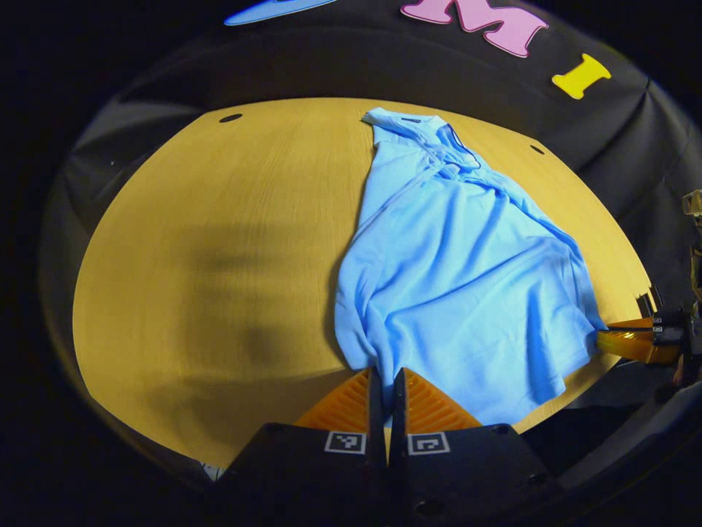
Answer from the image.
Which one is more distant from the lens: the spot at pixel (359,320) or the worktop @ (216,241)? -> The worktop @ (216,241), I'd say.
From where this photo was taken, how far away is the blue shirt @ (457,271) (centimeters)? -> 17.9 cm.
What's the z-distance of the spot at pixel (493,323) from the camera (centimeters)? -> The spot at pixel (493,323) sits about 15.4 cm away.
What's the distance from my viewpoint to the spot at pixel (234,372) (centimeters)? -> Its depth is about 12.8 cm.
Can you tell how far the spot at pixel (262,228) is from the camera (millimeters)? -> 199 mm from the camera.
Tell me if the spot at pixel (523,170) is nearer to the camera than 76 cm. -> yes
